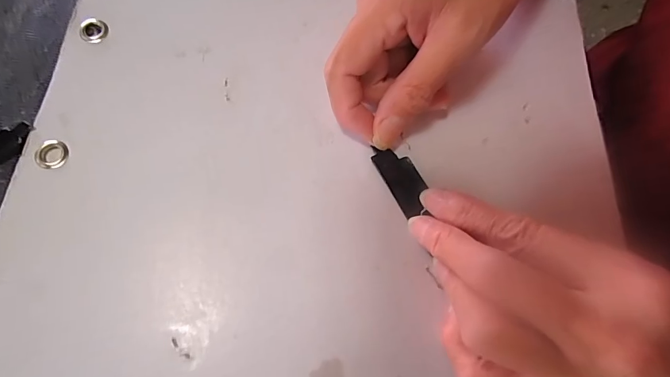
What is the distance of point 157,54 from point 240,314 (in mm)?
154

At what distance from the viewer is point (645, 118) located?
256 mm

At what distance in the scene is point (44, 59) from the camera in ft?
0.658

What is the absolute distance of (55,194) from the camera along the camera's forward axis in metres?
0.176

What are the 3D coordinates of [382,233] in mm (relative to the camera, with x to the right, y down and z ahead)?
(24, 23, 191)

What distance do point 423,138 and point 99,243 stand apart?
17.7 centimetres

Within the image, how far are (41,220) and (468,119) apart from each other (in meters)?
0.232

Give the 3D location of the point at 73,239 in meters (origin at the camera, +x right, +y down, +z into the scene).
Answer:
(-0.127, 0.025, 0.170)

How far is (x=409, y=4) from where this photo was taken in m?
0.164

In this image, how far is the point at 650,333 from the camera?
0.415 ft

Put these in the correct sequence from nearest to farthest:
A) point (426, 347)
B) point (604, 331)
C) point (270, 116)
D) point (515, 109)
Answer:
point (604, 331) < point (426, 347) < point (270, 116) < point (515, 109)

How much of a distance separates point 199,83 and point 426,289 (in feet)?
0.540

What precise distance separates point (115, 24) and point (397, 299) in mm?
221

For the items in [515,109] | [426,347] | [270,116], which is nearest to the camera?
[426,347]

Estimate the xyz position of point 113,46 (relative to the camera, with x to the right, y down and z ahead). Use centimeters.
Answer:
(-13.0, -8.3, 20.6)

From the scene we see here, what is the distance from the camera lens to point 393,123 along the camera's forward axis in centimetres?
19.0

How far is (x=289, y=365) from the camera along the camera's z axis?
0.164 metres

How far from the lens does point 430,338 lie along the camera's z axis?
17.3 centimetres

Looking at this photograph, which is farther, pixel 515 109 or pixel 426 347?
pixel 515 109

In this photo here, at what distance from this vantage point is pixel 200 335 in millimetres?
164

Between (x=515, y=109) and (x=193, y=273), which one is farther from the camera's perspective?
(x=515, y=109)

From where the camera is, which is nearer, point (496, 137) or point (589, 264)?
point (589, 264)

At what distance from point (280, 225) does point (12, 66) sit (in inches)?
7.10
